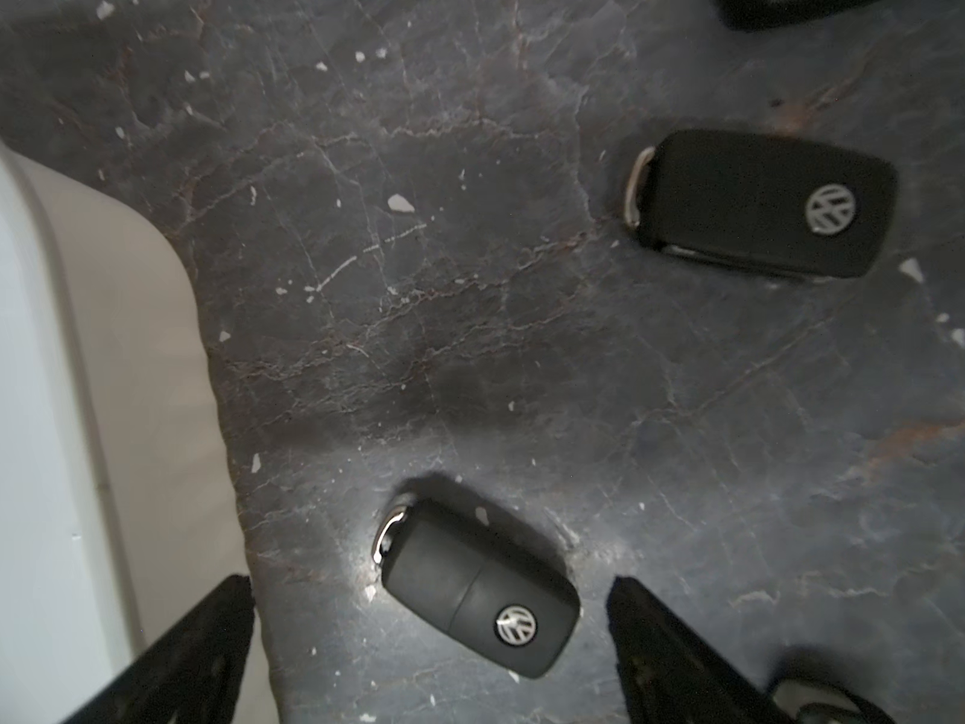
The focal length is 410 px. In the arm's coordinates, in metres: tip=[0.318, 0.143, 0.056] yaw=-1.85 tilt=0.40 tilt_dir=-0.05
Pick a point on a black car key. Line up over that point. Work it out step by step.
Black car key: at (484, 592)
Spot straight below the gripper: (449, 518)
Gap right in the picture ≈ 0.012 m
Gap up in the picture ≈ -0.021 m
Picture right, in the arm's axes = (cos(yaw), sin(yaw)) = (cos(-1.85), sin(-1.85)) = (-0.276, -0.961)
Picture up, in the arm's axes = (-sin(yaw), cos(yaw)) = (0.961, -0.276)
Move = gap right × picture right + gap up × picture up = 0.012 × (-0.276, -0.961) + (-0.021) × (0.961, -0.276) = (-0.023, -0.006) m
New position = tip + move = (0.318, 0.143) + (-0.023, -0.006) = (0.295, 0.137) m
Distance to move = √((-0.023)² + (-0.006)²) = 0.024 m
Lined up before the move (within 0.02 m)? 0.024 ≥ 0.02, so no
